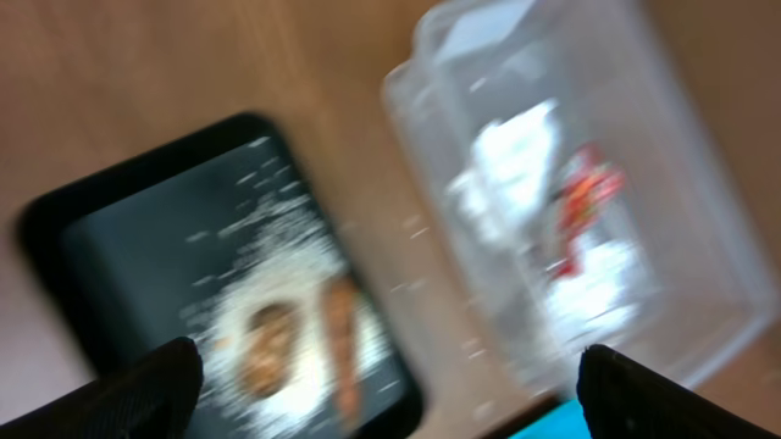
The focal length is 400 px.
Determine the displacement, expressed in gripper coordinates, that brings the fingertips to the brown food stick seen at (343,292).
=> Move 3.9 cm to the left, 12.3 cm down and 19.5 cm forward.
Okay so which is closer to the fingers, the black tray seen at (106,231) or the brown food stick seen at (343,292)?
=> It's the brown food stick that's closer.
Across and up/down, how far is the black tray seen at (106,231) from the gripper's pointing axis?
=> The in-plane displacement from the gripper axis to the black tray seen at (106,231) amounts to 21.0 cm to the left and 6.3 cm down.
